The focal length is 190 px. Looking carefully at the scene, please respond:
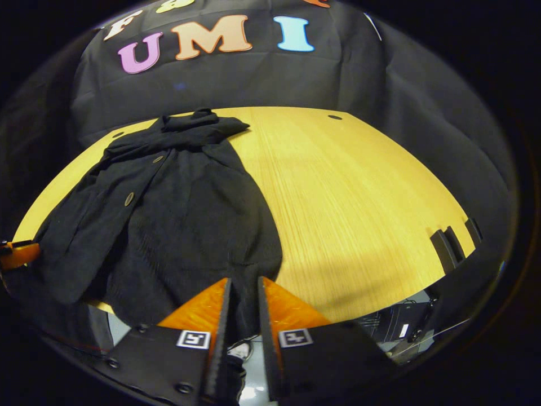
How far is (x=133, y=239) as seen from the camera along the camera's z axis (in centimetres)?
16.7

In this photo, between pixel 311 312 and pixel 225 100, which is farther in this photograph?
pixel 225 100

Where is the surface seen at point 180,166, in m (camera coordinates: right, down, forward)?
(-0.152, -0.077, 0.291)

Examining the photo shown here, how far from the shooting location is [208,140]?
34.8 centimetres

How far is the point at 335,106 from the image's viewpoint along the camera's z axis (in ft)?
2.580

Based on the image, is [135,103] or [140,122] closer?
[135,103]

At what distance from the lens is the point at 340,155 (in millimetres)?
387

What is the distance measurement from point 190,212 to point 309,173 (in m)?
0.208

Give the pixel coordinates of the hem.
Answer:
(245, 310)

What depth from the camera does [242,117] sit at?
588 mm

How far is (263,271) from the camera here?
162 mm

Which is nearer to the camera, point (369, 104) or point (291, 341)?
point (291, 341)

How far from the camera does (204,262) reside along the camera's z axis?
0.166 metres

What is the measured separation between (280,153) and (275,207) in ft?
0.588

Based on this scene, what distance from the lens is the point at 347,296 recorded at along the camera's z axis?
152 mm

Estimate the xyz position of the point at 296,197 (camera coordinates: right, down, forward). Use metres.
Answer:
(0.037, -0.010, 0.264)

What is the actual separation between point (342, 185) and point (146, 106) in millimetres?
1038

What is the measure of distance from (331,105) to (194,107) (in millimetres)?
685
